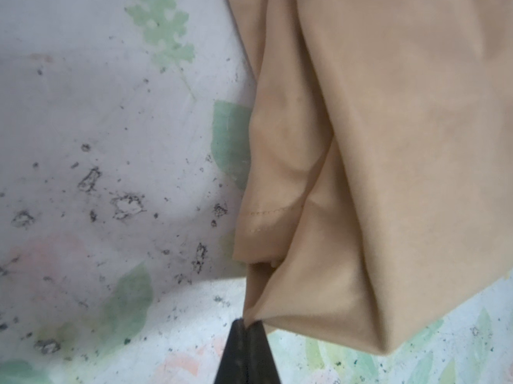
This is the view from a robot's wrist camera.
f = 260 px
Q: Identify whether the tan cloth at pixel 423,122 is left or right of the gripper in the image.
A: right
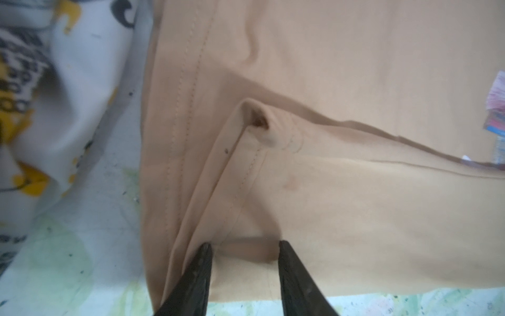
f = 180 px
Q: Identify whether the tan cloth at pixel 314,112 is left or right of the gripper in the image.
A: right
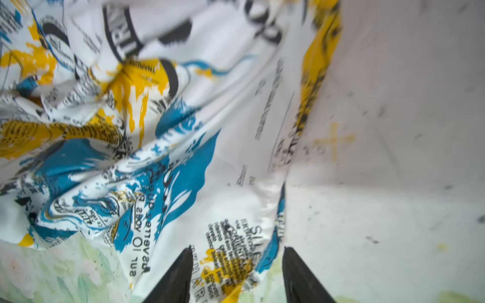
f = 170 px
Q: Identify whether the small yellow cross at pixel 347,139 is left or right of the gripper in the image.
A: right
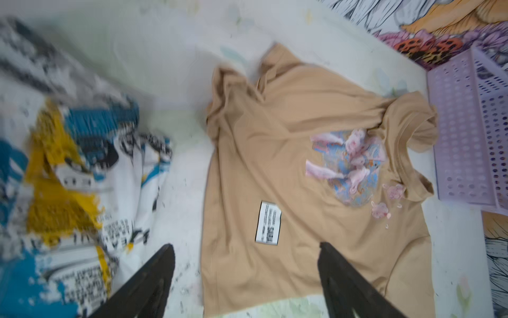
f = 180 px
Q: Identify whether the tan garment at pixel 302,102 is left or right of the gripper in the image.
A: right
